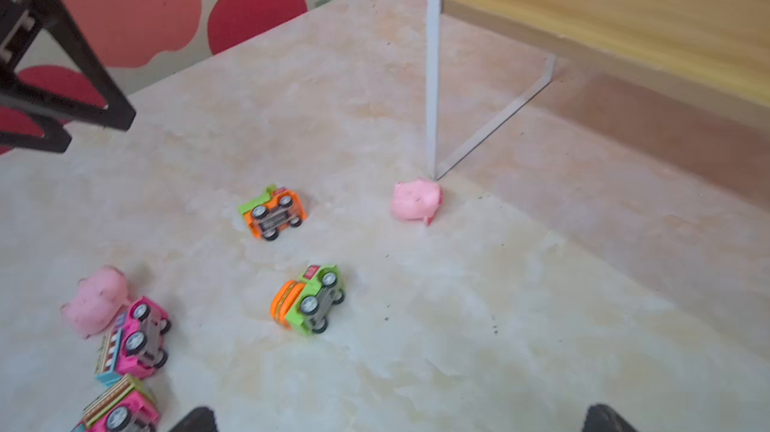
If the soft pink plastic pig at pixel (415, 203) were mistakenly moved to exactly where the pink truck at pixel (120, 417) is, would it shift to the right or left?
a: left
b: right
a

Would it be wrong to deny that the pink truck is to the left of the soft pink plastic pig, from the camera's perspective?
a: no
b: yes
b

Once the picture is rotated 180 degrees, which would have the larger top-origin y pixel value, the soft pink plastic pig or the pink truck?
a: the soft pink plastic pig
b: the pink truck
a

